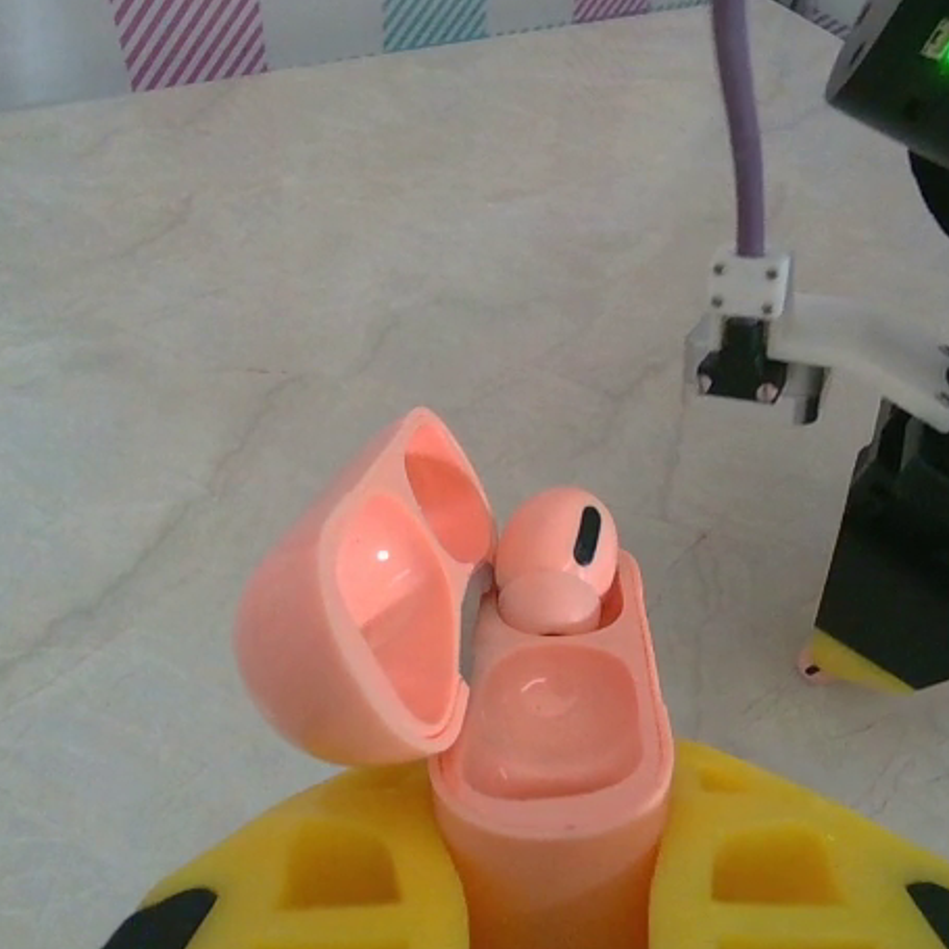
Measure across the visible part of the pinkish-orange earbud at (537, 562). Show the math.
Real size ≈ 1.5 cm
Edges: (495, 562), (616, 562)
Size in the image = 616 − 495 = 121 px
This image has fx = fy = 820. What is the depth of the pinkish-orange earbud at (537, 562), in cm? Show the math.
Distance from the camera = focal length × real size ÷ size in the image = 820 × 1.5 ÷ 121 = 10.2 cm
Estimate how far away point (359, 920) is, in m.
0.059
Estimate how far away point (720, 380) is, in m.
0.234
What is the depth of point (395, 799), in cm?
7.4
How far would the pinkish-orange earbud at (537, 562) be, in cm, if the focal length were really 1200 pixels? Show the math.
Distance from the camera = focal length × real size ÷ size in the image = 1200 × 1.5 ÷ 121 = 14.9 cm
